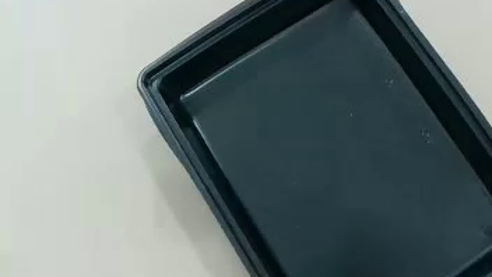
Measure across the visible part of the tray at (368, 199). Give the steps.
True span ≈ 13.4 cm
Opposite edges: (229, 238), (460, 88)
Span in pixels = √((460 - 229)² + (238 - 88)²) = 275 px
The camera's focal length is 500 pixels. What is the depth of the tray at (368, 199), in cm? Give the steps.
Depth = focal length × true span / span in pixels = 500 × 13.4 / 275 = 24.4 cm
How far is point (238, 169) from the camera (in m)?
0.272
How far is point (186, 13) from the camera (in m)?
0.296
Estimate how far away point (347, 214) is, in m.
0.260
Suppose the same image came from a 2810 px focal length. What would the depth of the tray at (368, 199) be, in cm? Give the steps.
Depth = focal length × true span / span in pixels = 2810 × 13.4 / 275 = 136.9 cm
